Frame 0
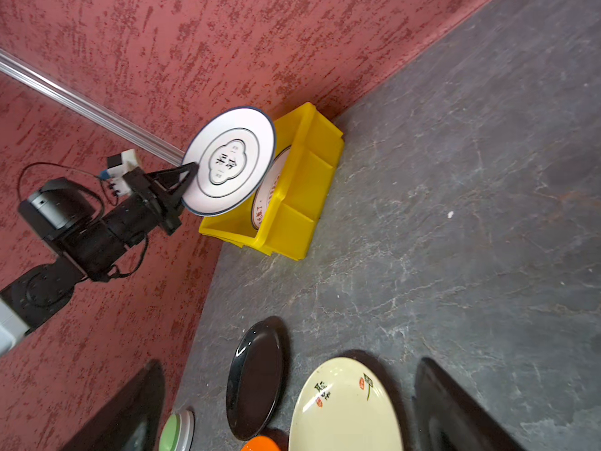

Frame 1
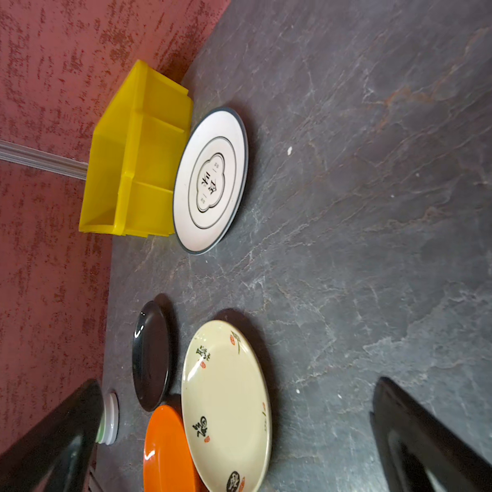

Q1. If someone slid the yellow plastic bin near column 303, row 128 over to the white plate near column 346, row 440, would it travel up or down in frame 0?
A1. down

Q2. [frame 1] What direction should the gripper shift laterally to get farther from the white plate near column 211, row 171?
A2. right

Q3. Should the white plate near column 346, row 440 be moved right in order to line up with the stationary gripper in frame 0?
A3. no

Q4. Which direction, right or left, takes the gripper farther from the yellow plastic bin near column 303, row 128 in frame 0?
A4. left

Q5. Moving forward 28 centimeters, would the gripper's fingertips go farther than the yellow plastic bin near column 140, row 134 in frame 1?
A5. no

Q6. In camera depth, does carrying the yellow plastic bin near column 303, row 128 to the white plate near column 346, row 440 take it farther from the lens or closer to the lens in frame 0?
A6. closer

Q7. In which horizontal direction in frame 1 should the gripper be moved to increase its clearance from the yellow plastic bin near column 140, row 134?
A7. right

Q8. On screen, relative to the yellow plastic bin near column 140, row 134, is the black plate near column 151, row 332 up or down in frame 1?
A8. down

